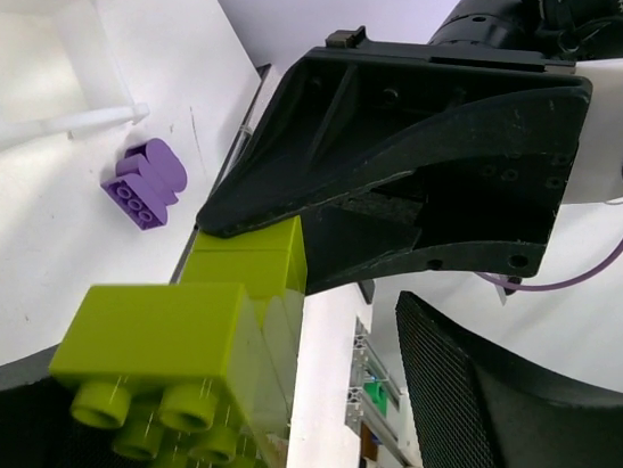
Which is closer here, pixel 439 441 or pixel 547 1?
pixel 439 441

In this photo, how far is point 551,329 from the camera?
54.94 inches

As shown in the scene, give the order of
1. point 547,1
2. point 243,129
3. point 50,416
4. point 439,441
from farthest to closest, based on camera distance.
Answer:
point 243,129 → point 547,1 → point 439,441 → point 50,416

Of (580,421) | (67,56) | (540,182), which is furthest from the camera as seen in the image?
(67,56)

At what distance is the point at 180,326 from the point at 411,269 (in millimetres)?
111

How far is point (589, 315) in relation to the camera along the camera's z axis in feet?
4.302

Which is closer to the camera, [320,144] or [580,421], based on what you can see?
[580,421]

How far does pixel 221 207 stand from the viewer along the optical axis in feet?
0.442

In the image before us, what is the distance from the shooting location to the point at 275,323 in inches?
4.21

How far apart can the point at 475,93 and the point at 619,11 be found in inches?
3.50

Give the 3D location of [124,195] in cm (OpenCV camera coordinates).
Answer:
(-17.8, -3.7, 42.3)

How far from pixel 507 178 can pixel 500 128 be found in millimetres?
37

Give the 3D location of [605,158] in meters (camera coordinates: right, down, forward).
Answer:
(0.101, -0.026, 0.153)

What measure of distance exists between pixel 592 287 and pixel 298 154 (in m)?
1.342

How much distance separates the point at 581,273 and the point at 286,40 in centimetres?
96.3

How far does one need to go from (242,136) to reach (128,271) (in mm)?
307

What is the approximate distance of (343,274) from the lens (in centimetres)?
15.9

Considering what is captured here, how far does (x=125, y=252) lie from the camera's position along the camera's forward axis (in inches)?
17.03

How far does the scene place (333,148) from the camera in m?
0.142

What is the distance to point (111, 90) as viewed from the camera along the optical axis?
0.409 meters

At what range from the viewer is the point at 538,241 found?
15.9 centimetres

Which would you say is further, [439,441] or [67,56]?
[67,56]

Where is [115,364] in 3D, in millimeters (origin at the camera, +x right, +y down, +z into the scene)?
(-32, 22, 72)
